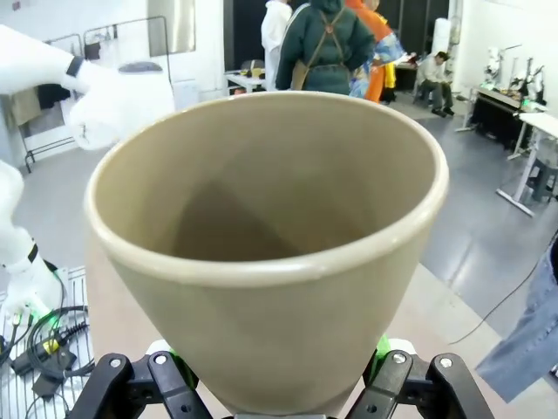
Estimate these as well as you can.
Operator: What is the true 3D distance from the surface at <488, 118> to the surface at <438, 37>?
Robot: About 2.30 metres
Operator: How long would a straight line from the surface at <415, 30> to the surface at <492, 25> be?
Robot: About 1.51 metres
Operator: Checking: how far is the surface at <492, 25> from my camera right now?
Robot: About 3.83 metres
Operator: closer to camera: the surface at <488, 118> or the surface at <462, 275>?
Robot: The surface at <462, 275>
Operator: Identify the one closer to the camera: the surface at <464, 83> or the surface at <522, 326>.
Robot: The surface at <522, 326>
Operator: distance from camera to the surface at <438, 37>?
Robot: About 4.85 metres
